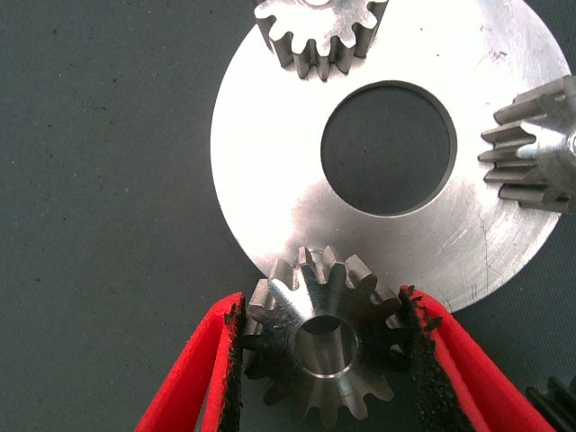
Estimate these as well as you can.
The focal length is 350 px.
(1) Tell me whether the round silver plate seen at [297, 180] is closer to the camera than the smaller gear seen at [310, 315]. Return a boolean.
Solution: false
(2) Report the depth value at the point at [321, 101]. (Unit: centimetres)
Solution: The camera is separated from the point at [321, 101] by 13.1 centimetres.
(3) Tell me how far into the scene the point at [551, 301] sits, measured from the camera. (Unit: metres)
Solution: The point at [551, 301] is at a depth of 0.140 metres.
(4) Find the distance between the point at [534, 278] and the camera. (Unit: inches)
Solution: From the lens, the point at [534, 278] is about 5.5 inches away.
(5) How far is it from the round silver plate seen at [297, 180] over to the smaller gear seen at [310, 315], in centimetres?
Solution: Between the round silver plate seen at [297, 180] and the smaller gear seen at [310, 315], the distance is 6.4 centimetres.
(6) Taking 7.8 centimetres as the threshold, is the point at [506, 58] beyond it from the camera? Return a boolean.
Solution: true
